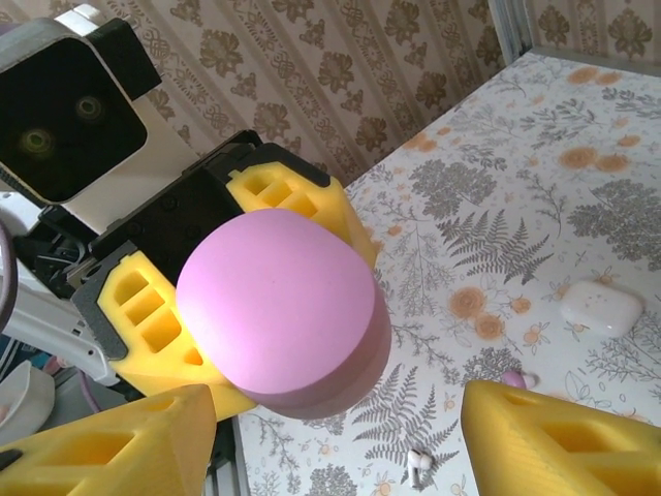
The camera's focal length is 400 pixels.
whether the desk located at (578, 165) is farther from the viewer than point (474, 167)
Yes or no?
No.
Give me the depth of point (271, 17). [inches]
The depth is 24.7 inches.
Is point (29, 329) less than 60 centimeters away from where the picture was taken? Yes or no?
Yes.
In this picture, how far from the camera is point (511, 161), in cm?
About 56.0 centimeters.
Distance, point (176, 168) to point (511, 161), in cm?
~51.1 centimeters
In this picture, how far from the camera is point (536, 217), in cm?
It's roughly 48.0 centimeters from the lens.
